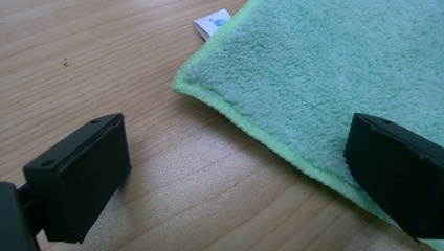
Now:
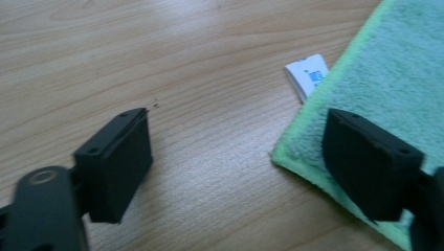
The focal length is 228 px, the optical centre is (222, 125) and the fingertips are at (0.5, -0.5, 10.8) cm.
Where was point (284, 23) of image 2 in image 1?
out of view
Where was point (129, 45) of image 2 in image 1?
[41, 11]
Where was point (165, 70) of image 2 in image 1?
[77, 31]
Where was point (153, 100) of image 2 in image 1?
[63, 60]
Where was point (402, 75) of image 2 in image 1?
[303, 18]
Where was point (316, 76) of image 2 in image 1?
[221, 23]
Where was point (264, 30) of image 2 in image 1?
out of view
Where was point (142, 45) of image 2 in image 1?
[55, 10]
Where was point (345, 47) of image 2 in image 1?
out of view
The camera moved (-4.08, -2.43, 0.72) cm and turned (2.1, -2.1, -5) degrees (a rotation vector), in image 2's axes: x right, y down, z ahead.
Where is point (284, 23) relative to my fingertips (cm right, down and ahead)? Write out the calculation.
Same point in image 1: out of view, so can't triangulate
Estimated depth: about 14.1 cm
Right of the camera = (x - centre x) * depth / focal length = (284 - 222) * 14.1 / 228 = 3.8 cm
Down from the camera = (y - centre y) * depth / focal length = (23 - 125) * 14.1 / 228 = -6.3 cm
Offset = (right, down, depth) - fingertips = (3.8, -6.3, 14.1) - (0.5, -0.5, 10.8) = (3.3, -5.8, 3.3) cm
Between the fingers? no
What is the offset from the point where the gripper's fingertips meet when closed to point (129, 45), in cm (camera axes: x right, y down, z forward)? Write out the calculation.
Same point in image 1: (41, 11)
Lens distortion: small
With the camera's turn undone = (41, 11) rotated by (-2.1, 2.1, 5) degrees = (67, 10)
Parallax in x = 67 - 129 = -62 px
Pixels from centre = 67 - 222 = -155 px
Depth = (focal length * move right - pixels from centre * move ahead) / parallax = (228 * (-4.08) - (-155) * 0.72) / (-62) = (-930.24 - (-111.6)) / (-62) = -818.64 / (-62) = 13.2 cm
Right of the camera = (x - centre x) * depth / focal length = (129 - 222) * 13.2 / 228 = -5.4 cm
Down from the camera = (y - centre y) * depth / focal length = (45 - 125) * 13.2 / 228 = -4.6 cm
Offset = (right, down, depth) - fingertips = (-5.4, -4.6, 13.2) - (0.5, -0.5, 10.8) = (-5.9, -4.1, 2.4) cm
Between the fingers? no
